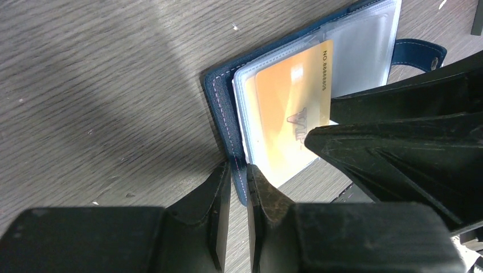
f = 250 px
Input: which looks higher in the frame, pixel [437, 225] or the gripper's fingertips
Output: the gripper's fingertips
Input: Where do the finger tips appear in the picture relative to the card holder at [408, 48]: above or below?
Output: below
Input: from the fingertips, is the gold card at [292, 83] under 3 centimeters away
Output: no
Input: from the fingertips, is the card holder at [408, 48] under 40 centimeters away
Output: yes
